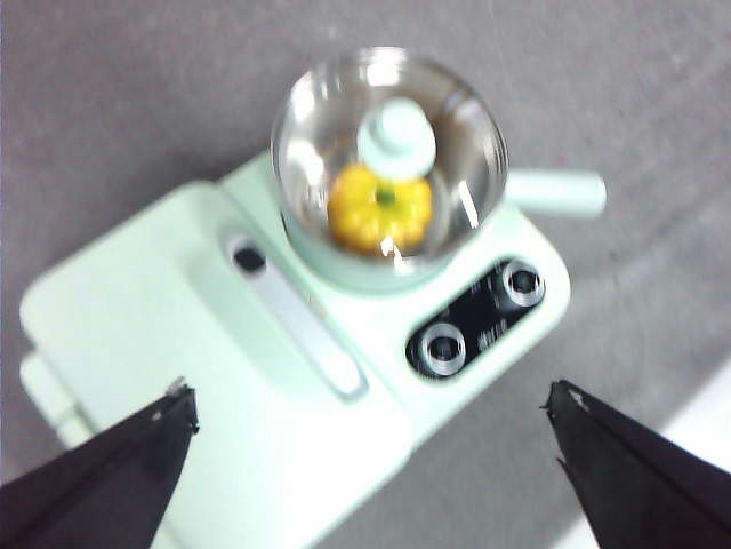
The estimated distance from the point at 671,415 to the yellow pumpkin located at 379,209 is 34 centimetres.
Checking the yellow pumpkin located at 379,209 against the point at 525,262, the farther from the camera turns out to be the point at 525,262.
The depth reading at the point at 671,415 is 47 centimetres.
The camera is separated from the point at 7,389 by 42 centimetres.
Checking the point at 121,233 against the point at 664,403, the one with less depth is the point at 121,233.
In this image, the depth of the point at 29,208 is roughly 45 centimetres.
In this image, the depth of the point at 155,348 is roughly 35 centimetres.
